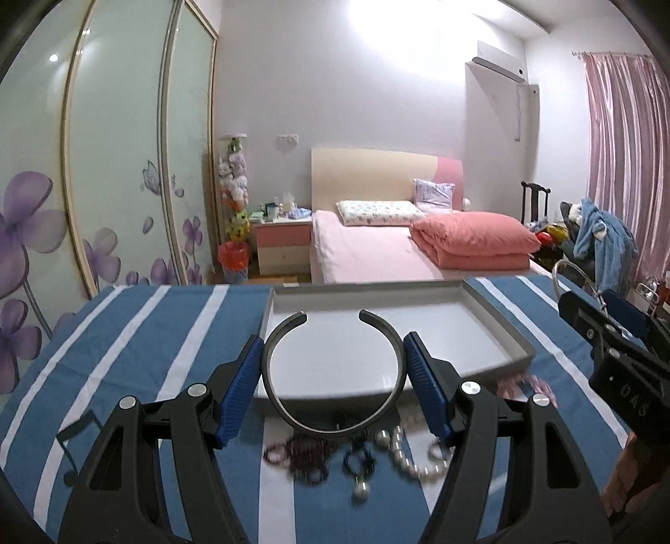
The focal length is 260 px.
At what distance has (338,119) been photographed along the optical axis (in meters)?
2.009

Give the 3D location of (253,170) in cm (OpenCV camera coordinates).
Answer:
(-71.4, -90.1, 210.0)

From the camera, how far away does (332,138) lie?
2.076m

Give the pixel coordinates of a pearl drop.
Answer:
(361, 494)

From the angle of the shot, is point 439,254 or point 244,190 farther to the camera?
point 244,190

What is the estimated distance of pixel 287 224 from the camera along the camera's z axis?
198.4cm

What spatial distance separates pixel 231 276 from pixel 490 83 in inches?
131.83

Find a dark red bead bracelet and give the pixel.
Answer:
[293,454]

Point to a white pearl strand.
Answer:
(400, 458)

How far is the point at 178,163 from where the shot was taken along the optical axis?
1378 millimetres

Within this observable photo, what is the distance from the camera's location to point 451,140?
2.175 m

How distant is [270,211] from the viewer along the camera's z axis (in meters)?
2.061

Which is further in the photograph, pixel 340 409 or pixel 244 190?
pixel 244 190

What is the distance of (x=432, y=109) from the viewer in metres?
2.025

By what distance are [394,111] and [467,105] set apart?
2.842 ft

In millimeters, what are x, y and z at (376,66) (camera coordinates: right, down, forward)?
(387, -1894, 1808)

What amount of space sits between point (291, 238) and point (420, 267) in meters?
1.100

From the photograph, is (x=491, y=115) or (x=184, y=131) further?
(x=491, y=115)

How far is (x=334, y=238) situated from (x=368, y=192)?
2.684 feet

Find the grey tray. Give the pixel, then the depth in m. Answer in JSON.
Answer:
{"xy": [498, 331], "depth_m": 0.317}

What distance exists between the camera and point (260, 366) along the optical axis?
0.370 ft

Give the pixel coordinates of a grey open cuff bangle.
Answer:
(277,402)
